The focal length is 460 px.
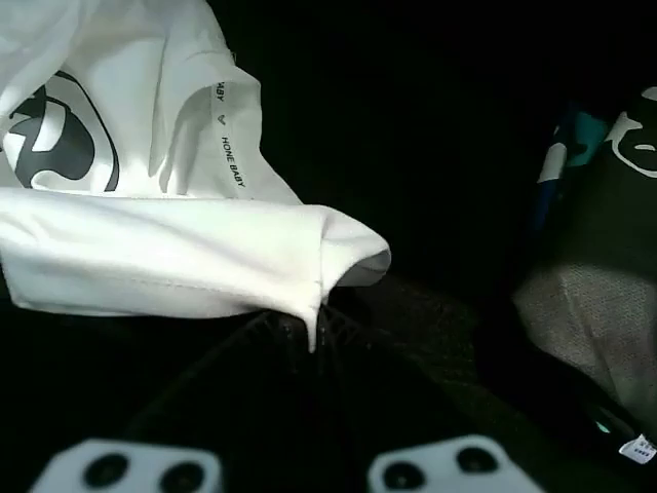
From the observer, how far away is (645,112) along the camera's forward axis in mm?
221

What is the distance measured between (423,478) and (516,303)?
6.23 inches

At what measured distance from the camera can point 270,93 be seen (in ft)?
0.85

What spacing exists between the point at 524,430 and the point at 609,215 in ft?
0.43

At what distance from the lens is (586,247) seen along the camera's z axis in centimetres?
20.0

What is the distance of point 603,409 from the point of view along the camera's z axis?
203 mm

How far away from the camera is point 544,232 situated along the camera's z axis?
222 mm

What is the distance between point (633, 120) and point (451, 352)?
14.7cm

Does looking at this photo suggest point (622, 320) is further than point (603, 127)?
No

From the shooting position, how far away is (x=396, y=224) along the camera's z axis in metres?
0.26

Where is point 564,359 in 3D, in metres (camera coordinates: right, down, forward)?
(0.098, 0.049, 0.190)

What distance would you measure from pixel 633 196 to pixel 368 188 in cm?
12.4

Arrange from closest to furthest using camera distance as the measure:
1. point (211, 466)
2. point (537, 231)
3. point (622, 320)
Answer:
point (211, 466)
point (622, 320)
point (537, 231)

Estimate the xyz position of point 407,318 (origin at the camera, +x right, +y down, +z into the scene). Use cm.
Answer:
(4.7, 4.4, 26.0)

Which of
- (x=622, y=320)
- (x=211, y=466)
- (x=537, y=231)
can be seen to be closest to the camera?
(x=211, y=466)

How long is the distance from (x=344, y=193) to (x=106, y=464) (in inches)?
8.02

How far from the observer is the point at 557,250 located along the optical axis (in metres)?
0.20

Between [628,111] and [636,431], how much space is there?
0.487ft

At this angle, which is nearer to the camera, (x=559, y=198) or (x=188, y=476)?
(x=188, y=476)

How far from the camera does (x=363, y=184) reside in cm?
25.9

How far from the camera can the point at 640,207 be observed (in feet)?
0.66

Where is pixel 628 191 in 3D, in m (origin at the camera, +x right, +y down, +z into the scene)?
(0.133, -0.021, 0.205)

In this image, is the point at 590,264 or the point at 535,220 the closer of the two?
the point at 590,264
